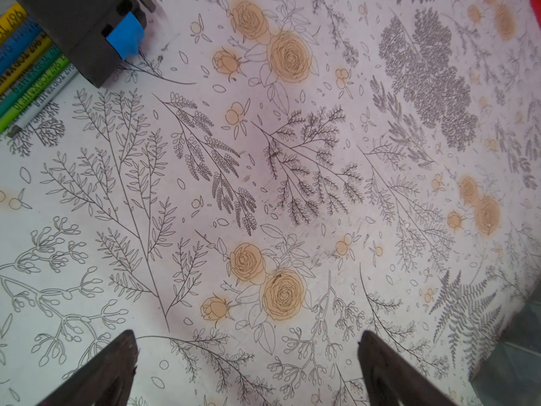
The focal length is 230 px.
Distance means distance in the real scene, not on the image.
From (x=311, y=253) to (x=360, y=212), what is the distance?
0.202 ft

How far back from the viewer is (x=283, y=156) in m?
0.19

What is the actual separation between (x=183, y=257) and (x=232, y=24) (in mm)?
169

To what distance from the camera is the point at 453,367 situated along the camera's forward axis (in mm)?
256

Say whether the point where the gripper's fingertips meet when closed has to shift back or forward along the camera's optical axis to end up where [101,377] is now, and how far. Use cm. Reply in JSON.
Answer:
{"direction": "back", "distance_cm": 2.7}

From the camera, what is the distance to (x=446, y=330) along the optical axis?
255 millimetres

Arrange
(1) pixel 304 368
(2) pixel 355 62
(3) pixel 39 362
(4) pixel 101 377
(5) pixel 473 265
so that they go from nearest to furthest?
(4) pixel 101 377, (3) pixel 39 362, (1) pixel 304 368, (2) pixel 355 62, (5) pixel 473 265

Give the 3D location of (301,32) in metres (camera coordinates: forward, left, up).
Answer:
(0.203, -0.025, 0.135)

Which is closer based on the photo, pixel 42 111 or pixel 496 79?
pixel 42 111

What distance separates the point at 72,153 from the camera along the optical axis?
0.441ft

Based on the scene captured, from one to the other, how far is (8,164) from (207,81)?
134 mm

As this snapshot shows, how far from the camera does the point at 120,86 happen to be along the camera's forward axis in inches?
5.78

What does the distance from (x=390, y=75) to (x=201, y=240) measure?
23.2 cm

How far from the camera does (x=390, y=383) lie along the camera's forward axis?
74 mm

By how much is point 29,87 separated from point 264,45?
16.0 cm

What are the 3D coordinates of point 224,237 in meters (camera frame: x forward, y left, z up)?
(0.169, 0.036, -0.025)

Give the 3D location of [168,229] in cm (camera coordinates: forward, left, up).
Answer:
(15.4, 7.3, -1.8)

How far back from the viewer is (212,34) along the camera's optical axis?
173 mm

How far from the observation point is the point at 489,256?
286mm

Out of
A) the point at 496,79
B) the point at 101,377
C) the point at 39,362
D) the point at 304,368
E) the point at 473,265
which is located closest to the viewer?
the point at 101,377

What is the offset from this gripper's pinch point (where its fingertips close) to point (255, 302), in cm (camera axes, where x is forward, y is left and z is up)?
(8.4, 0.3, -1.9)

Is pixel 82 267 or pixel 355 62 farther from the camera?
pixel 355 62

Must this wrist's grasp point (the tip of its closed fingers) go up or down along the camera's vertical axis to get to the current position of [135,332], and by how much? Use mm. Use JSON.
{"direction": "down", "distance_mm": 27}

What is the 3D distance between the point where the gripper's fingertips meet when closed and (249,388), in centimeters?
11.3

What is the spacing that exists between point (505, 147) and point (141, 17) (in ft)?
1.31

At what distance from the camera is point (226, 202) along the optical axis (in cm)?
17.1
